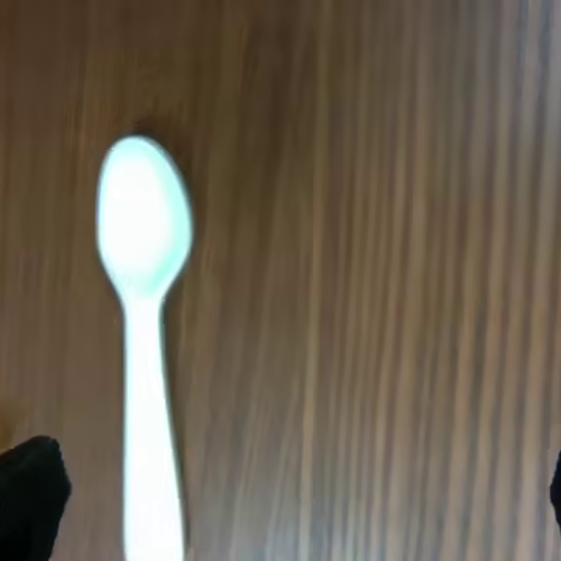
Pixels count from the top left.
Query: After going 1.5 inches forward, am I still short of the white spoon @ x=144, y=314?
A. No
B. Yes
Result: B.
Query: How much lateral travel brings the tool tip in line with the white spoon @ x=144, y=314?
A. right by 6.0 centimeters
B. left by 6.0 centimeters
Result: B.
